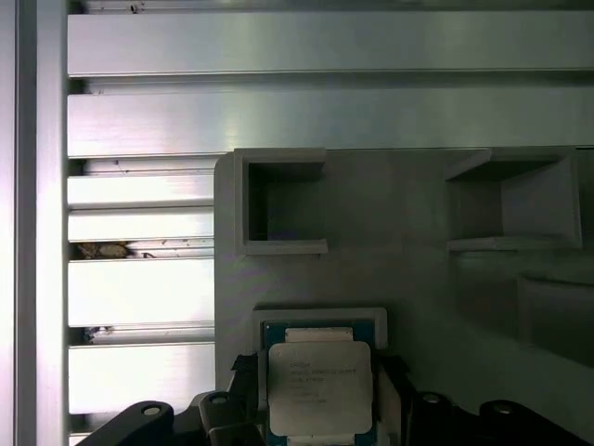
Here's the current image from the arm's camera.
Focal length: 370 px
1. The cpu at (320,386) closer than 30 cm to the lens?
yes
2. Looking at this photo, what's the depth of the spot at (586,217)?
17.2 cm
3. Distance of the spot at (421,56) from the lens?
18.0 cm
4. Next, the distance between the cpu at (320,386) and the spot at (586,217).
14.7 cm
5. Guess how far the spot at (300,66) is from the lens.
17.8 cm
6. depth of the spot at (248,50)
17.8 cm
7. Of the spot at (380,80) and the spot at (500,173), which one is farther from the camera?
the spot at (380,80)
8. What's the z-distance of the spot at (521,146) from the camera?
17.9 cm
